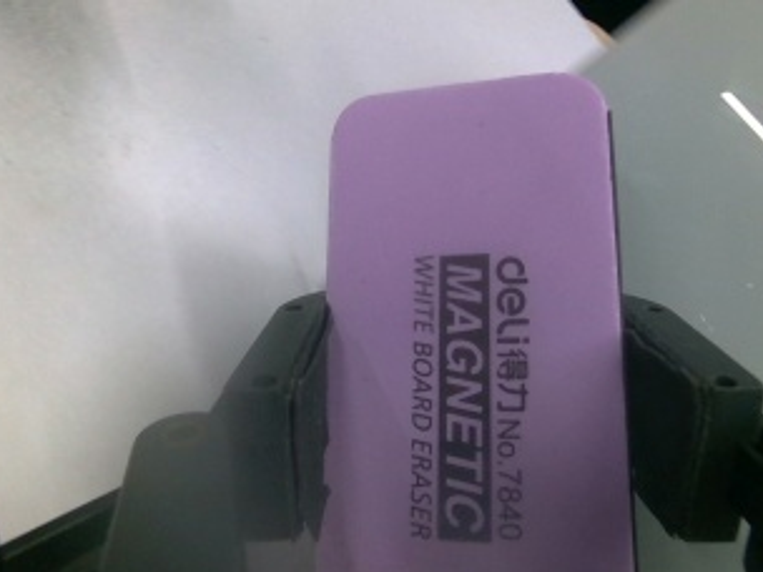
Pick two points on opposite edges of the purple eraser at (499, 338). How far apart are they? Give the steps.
Real span ≈ 4.3 cm
Endpoints: (330, 338), (618, 338)
Apparent span = 618 − 330 = 288 px
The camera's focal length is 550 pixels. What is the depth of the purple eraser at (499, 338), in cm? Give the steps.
Depth = focal length × real span ÷ apparent span = 550 × 4.3 ÷ 288 = 8.2 cm
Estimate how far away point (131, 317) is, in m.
0.13
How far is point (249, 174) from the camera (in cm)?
17.2
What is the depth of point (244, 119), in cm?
18.5
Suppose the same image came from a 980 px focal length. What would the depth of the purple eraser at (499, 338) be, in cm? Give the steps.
Depth = focal length × real span ÷ apparent span = 980 × 4.3 ÷ 288 = 14.6 cm
